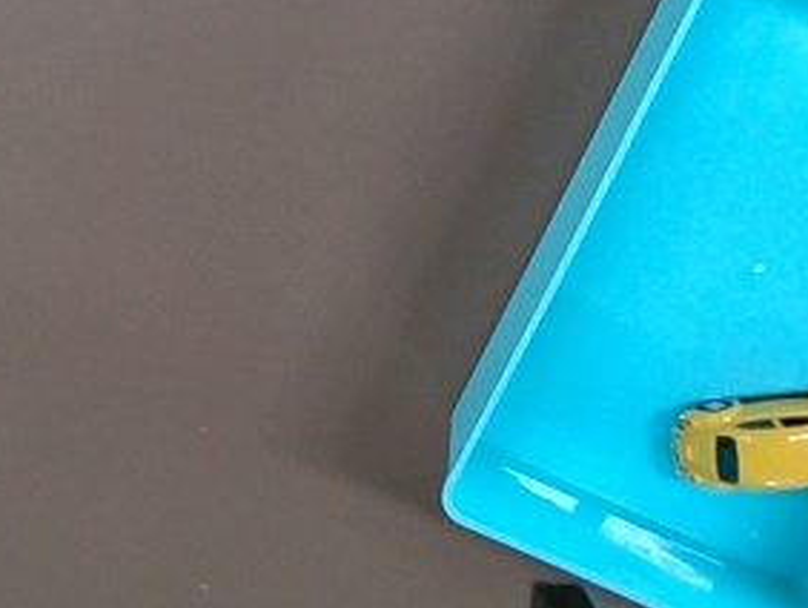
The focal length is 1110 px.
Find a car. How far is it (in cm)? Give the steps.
Location: (806, 440)
Endpoints: (772, 395), (783, 489)
Size in the image = √((783 - 772)² + (489 - 395)²) = 95 px
Actual size ≈ 4.9 cm
Distance from the camera = focal length · actual size / size in the image = 1110 · 4.9 / 95 = 57.3 cm
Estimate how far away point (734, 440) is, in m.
0.578
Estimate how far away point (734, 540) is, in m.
0.621
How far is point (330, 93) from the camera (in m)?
0.603
